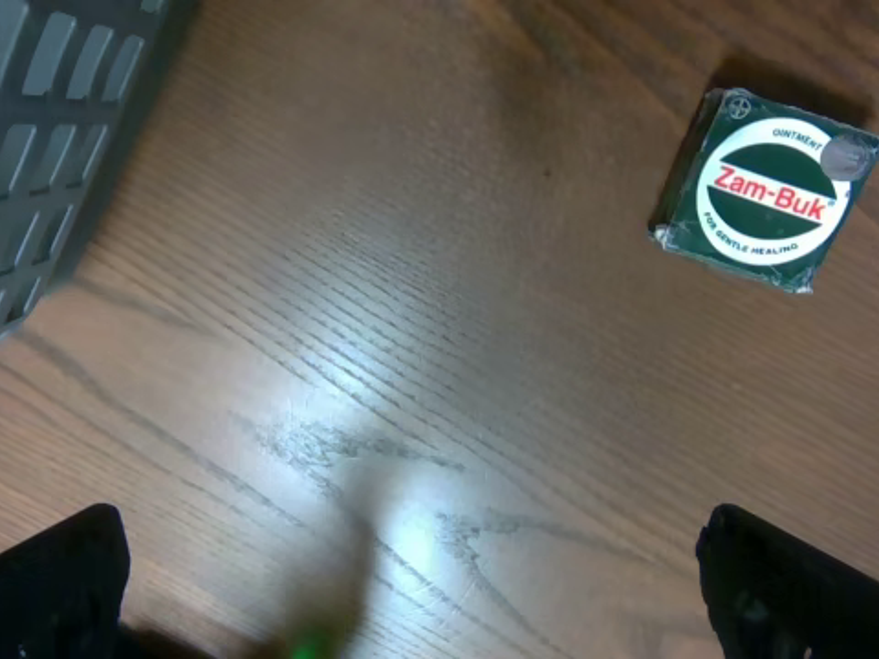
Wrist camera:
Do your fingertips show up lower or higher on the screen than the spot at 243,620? Higher.
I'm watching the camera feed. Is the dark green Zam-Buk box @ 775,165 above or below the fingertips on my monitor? Above.
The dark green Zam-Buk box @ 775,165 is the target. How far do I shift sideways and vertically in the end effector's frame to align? 0.141 meters to the right and 0.030 meters up.
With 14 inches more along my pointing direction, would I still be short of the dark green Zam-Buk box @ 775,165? No.
